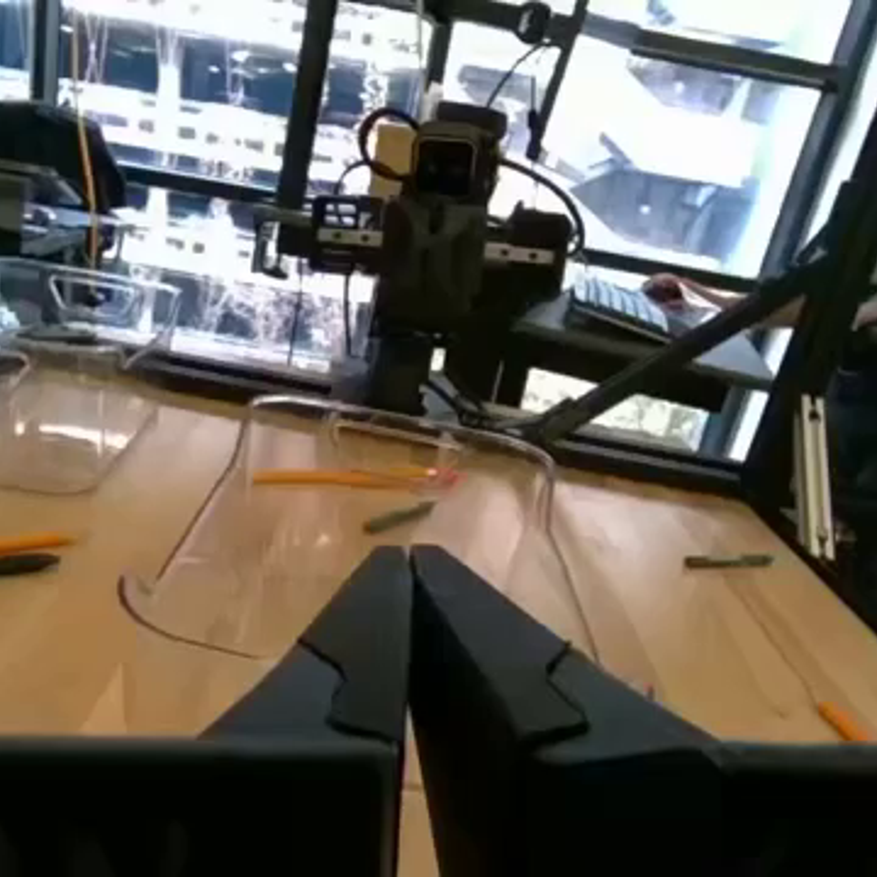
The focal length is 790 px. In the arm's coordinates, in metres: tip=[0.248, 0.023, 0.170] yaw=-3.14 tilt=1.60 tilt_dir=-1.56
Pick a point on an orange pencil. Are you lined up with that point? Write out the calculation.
Orange pencil: pixel (844, 722)
Going straight down, the gripper lands: below the image
Gap right in the image ≈ 0.300 m
Gap up in the image ≈ 0.260 m
Image right, in the arm's axes = (cos(yaw), sin(yaw)) = (cos(-3.14), sin(-3.14)) = (-1.000, -0.002)
Image up, in the arm's axes = (-sin(yaw), cos(yaw)) = (0.002, -1.000)
Move = gap right · image right + gap up · image up = 0.300 · (-1.000, -0.002) + 0.260 · (0.002, -1.000) = (-0.299, -0.261) m
Goal = tip + move = (0.248, 0.023) + (-0.299, -0.261) = (-0.051, -0.238) m
Length of the move = √((-0.299)² + (-0.261)²) = 0.397 m
Lined up (within 0.02 m)? 0.397 ≥ 0.02, so no
